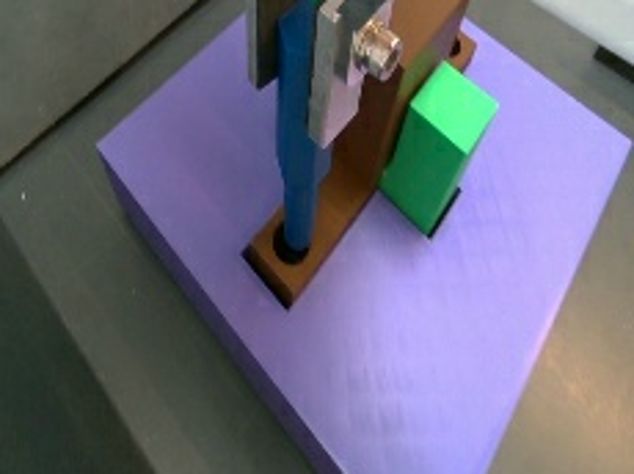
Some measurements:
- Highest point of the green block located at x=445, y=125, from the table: 108 millimeters
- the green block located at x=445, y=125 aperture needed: 31 millimeters
